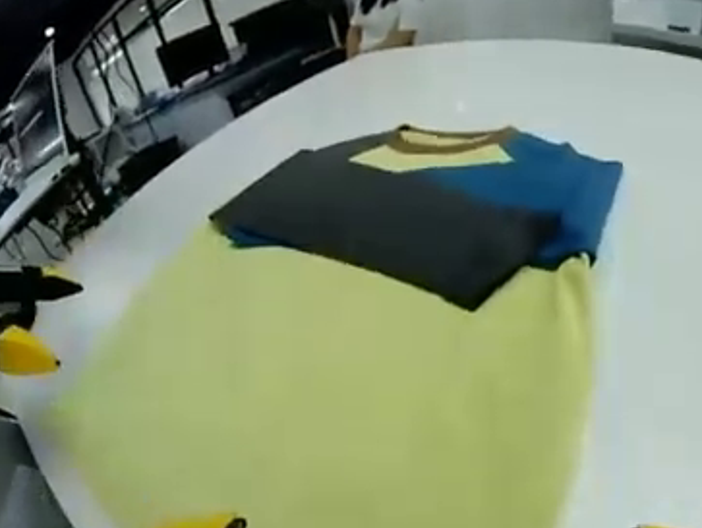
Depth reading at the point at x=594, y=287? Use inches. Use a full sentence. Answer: Along the camera's viewing axis, the point at x=594, y=287 is 7.6 in out.
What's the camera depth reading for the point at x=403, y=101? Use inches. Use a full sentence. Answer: The image puts the point at x=403, y=101 at a depth of 22.4 in.
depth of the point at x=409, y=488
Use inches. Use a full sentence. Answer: The image puts the point at x=409, y=488 at a depth of 5.6 in.
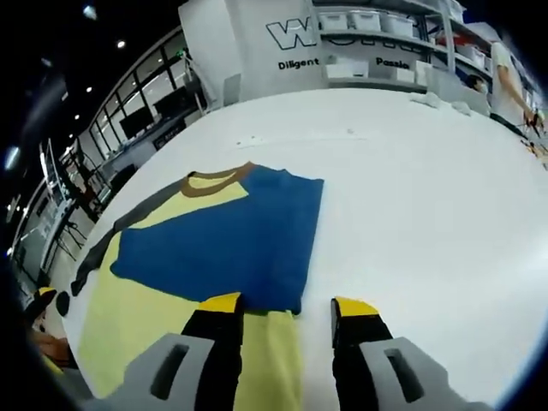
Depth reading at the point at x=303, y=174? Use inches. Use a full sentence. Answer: Along the camera's viewing axis, the point at x=303, y=174 is 9.2 in out.
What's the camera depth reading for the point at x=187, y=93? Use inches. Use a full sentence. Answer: The image puts the point at x=187, y=93 at a depth of 69.9 in.
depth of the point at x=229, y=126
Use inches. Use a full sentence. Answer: The image puts the point at x=229, y=126 at a depth of 19.7 in.
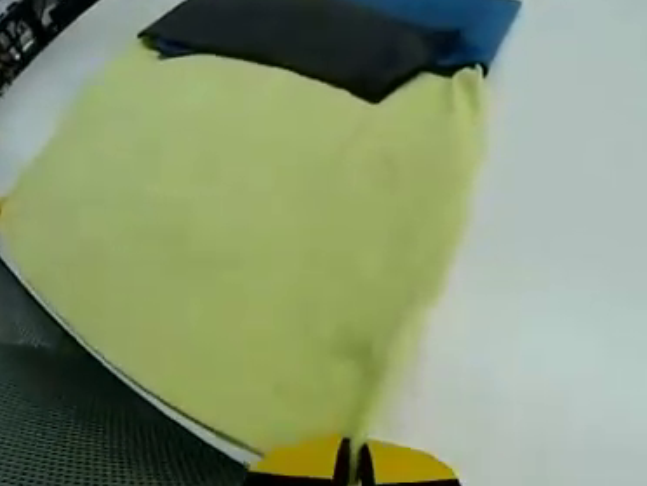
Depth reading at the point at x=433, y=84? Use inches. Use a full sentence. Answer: Along the camera's viewing axis, the point at x=433, y=84 is 8.4 in out.
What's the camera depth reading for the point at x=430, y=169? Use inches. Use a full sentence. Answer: The image puts the point at x=430, y=169 at a depth of 7.1 in.
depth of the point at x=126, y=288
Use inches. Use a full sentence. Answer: The image puts the point at x=126, y=288 at a depth of 7.1 in.
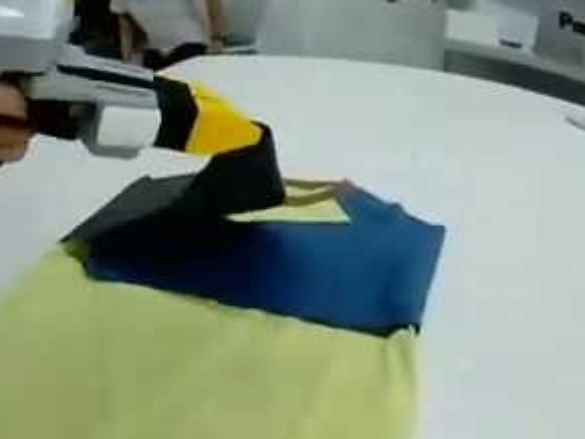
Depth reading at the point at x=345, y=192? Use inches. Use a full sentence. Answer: Along the camera's viewing axis, the point at x=345, y=192 is 17.8 in out.
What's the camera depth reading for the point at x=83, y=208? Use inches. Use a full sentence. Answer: The image puts the point at x=83, y=208 at a depth of 17.9 in.
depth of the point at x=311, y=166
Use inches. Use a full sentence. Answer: The image puts the point at x=311, y=166 at a depth of 20.4 in.
